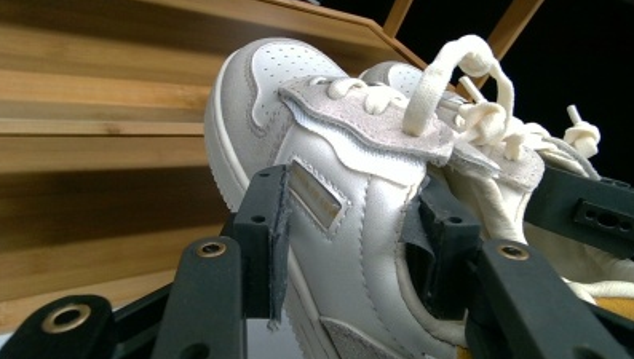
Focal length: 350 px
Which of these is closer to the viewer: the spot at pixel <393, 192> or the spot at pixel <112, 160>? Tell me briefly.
Closer: the spot at pixel <393, 192>

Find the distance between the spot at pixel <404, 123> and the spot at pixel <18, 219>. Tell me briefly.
It's about 33.4 cm.

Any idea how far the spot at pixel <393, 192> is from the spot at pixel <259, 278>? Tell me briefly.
About 3.8 cm apart.

